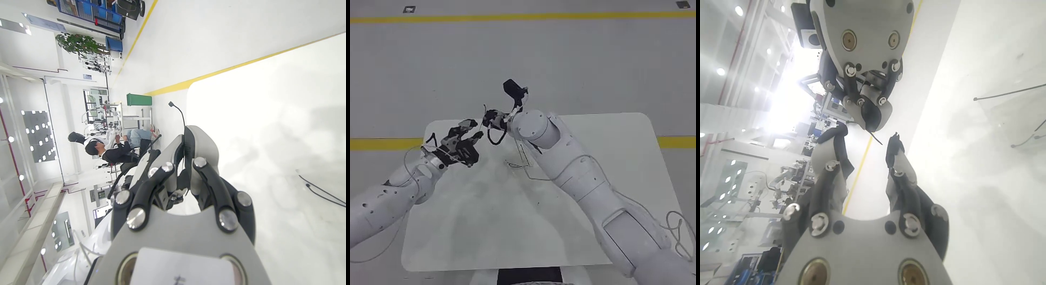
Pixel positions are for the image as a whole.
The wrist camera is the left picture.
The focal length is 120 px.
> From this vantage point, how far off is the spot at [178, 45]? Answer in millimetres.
1622
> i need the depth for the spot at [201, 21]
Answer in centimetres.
126.2
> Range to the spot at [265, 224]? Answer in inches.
10.6
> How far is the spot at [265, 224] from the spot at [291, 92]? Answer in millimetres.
284
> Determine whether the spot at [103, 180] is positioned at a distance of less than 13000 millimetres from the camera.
Yep
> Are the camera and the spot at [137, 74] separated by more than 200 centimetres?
Yep
